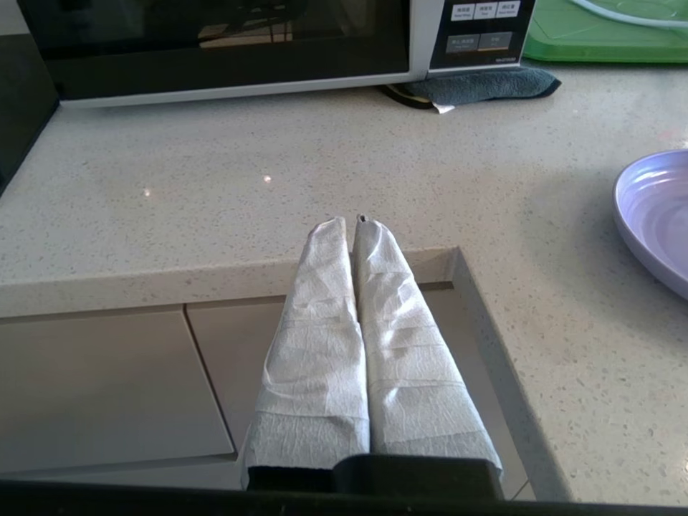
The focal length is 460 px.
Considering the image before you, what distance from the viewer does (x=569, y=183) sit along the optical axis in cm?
41.7

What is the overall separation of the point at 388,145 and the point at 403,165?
3.6 centimetres

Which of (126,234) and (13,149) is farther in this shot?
(13,149)

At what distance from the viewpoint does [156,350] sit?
0.417 metres

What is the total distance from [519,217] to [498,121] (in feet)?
0.506

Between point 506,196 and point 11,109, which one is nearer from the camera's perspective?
point 506,196

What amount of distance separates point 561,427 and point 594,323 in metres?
0.084

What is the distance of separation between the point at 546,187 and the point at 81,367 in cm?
45.6

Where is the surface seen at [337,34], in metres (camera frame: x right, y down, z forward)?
(-0.007, -0.219, 0.451)

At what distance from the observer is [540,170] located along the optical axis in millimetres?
428

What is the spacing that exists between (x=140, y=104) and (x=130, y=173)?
0.452ft

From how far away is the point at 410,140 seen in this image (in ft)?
1.524

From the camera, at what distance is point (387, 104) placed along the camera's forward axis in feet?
1.690

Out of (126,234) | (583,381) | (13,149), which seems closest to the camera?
(583,381)

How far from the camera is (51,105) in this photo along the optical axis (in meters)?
0.510

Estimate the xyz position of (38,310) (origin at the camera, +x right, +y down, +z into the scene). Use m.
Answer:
(-0.239, 0.041, 0.338)

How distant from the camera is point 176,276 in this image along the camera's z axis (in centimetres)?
33.6

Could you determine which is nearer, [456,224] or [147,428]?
[456,224]

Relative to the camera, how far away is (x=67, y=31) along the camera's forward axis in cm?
40.5

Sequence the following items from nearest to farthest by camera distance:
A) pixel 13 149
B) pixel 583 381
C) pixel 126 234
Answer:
pixel 583 381 < pixel 126 234 < pixel 13 149

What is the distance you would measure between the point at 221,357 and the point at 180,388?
0.071m

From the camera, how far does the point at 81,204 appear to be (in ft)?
1.274

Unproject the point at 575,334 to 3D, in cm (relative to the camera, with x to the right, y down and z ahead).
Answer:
(14.5, 4.8, 30.3)
